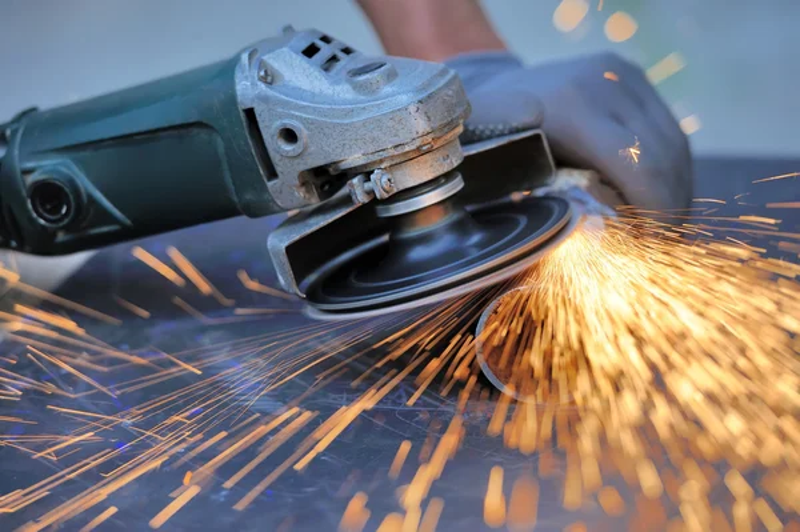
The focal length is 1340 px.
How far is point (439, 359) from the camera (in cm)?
49.6
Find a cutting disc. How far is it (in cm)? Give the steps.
Position in the image: (436, 255)
Endpoints: (308, 298), (570, 212)
Size in the image = sqrt((570 - 308)^2 + (298 - 212)^2) = 276 px
Real size: about 10.4 cm
Distance from the camera = focal length * real size / size in the image = 1340 * 10.4 / 276 = 50.5 cm
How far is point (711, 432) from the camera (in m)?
0.429
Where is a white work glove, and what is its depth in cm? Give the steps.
Position in the image: (586, 122)
Endpoints: (450, 60), (690, 170)
Size in the image = sqrt((690 - 450)^2 + (170 - 60)^2) = 264 px
Real size: about 11.3 cm
Distance from the camera = focal length * real size / size in the image = 1340 * 11.3 / 264 = 57.4 cm
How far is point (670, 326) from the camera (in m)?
0.495
